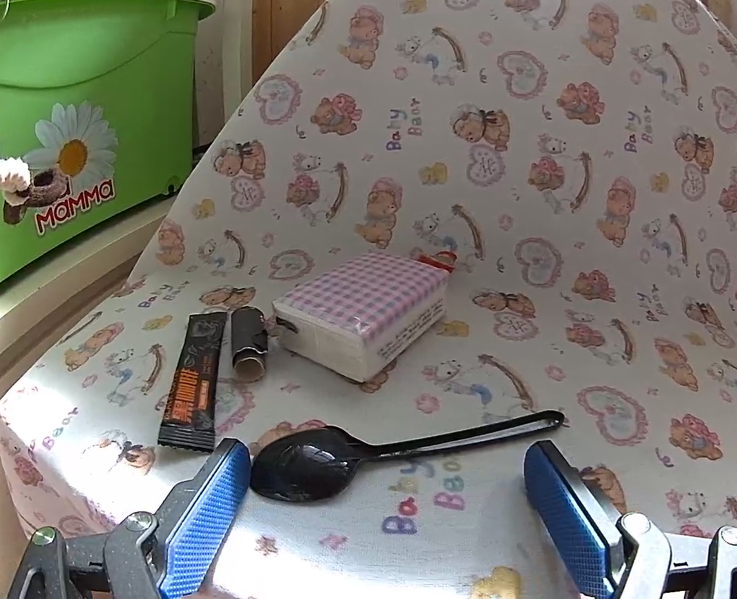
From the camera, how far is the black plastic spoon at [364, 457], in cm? 11.6 centimetres.
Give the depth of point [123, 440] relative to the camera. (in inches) 4.8 inches.
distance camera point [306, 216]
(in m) 0.266 metres.
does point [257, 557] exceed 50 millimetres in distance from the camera Yes.
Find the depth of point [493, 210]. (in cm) 23.7 centimetres.
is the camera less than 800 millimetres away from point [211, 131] Yes.
